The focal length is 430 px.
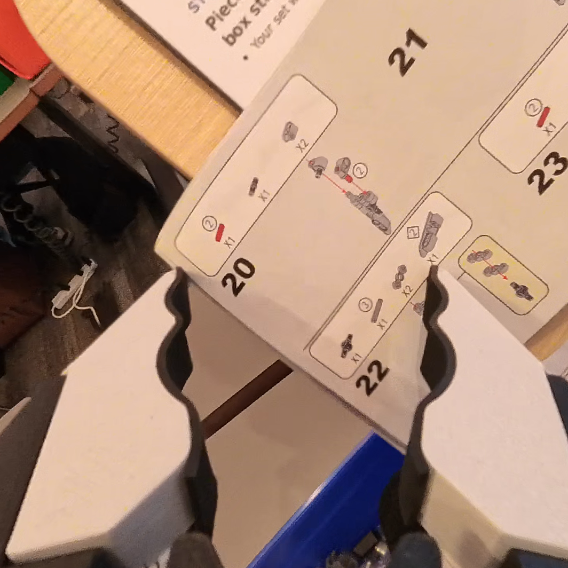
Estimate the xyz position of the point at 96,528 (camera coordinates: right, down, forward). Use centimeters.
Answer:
(-2.6, 3.5, 6.1)

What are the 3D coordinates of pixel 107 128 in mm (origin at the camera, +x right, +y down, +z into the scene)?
(-993, -873, 2607)

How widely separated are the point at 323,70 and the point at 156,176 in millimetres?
2091

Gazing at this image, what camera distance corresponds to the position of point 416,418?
3.00 inches

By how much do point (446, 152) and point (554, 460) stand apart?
0.095 metres

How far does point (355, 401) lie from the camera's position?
0.475 ft

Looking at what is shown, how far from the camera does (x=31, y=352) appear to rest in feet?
6.353

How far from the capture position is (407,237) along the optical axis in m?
0.136

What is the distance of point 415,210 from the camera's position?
13.5cm

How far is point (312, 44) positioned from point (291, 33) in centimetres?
1.5

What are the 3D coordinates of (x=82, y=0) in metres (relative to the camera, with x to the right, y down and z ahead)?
(-0.060, -0.085, 0.141)

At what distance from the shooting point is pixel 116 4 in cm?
13.9

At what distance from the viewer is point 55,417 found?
8.0cm

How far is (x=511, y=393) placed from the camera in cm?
8.0

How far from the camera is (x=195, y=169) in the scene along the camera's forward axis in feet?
0.471

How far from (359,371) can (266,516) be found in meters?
0.257
